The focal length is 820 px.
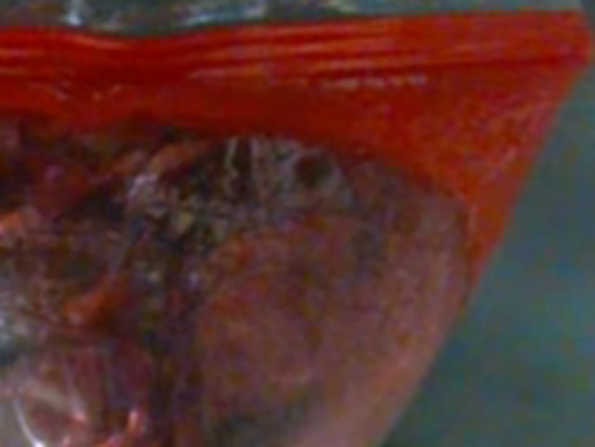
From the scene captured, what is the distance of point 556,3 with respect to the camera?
0.407 feet

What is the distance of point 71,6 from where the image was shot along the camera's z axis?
0.116 meters

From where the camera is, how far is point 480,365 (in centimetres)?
12.5

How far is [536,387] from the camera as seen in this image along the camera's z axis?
0.412ft

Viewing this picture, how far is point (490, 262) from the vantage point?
12.4 cm

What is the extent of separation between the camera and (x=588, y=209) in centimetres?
12.6
